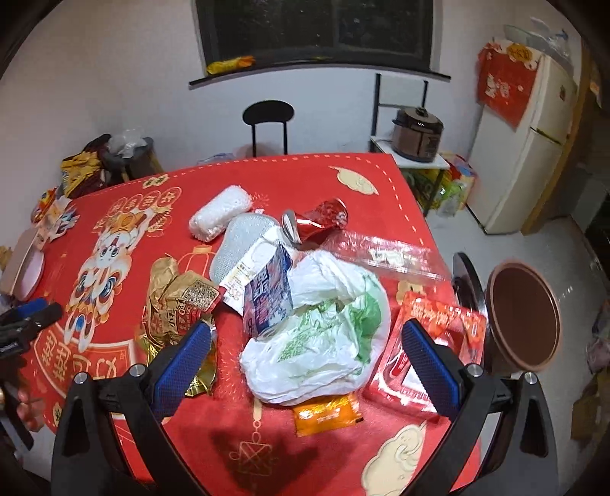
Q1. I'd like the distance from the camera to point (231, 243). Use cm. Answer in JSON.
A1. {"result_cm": 37.7}

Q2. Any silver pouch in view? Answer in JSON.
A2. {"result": true}

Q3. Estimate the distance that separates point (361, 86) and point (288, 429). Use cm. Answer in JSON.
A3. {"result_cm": 149.2}

